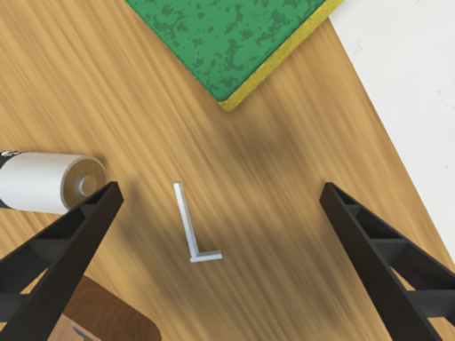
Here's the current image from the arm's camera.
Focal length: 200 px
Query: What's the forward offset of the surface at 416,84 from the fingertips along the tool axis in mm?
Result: Roughly 25mm.
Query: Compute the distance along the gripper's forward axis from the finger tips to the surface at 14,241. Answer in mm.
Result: It's 8mm.
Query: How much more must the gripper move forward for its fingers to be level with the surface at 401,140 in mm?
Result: Approx. 13mm.
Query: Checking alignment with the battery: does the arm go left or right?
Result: Going by the photo, left.
